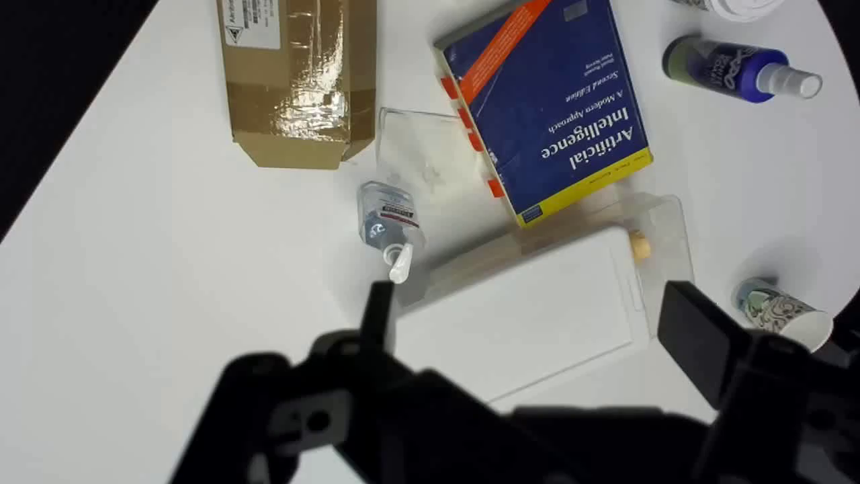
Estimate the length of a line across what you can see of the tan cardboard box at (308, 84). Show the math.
True span ≈ 14.5 cm
Endpoints: (226, 84), (375, 84)
Span in pixels = 375 − 226 = 149 px
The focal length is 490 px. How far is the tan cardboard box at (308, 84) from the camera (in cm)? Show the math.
Depth = focal length × true span ÷ span in pixels = 490 × 14.5 ÷ 149 = 47.7 cm
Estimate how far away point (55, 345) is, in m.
0.64
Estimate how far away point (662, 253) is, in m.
0.59
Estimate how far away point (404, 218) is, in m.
0.54
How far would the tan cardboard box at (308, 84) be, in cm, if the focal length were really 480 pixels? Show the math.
Depth = focal length × true span ÷ span in pixels = 480 × 14.5 ÷ 149 = 46.7 cm
